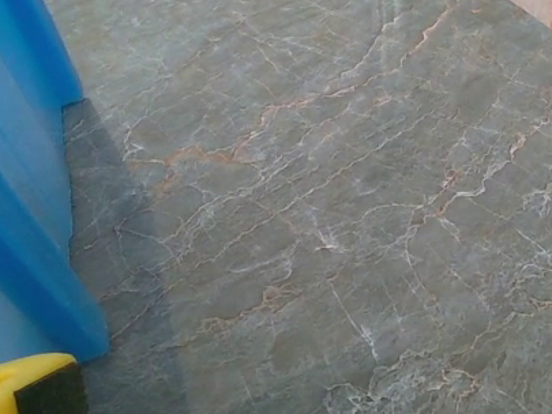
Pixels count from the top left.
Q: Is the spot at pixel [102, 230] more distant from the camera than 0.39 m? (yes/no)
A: No
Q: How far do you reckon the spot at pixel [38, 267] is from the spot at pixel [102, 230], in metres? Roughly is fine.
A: 0.07 m
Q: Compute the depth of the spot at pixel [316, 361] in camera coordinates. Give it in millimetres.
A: 171 mm
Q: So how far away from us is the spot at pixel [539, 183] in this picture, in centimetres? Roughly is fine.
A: 20 cm
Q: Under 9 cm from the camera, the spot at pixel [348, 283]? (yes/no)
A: No
